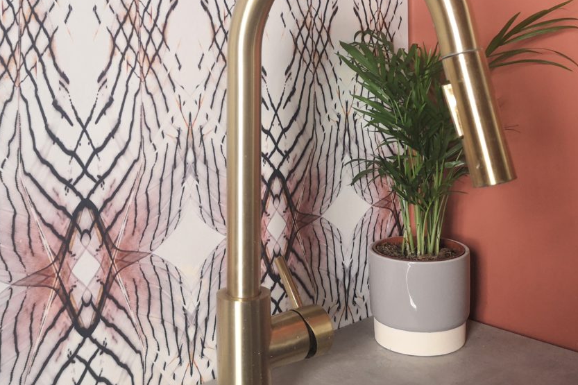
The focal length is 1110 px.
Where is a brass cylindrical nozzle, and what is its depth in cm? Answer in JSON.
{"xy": [477, 118], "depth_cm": 82.6}
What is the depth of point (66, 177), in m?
0.96
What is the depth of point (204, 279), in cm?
105.7
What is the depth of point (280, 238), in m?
1.13
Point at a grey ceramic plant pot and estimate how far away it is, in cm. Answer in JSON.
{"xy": [420, 302], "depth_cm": 110.4}
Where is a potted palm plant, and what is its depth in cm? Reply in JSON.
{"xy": [426, 175], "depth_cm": 113.3}
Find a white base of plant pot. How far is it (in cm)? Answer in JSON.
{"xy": [419, 340], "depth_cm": 110.9}
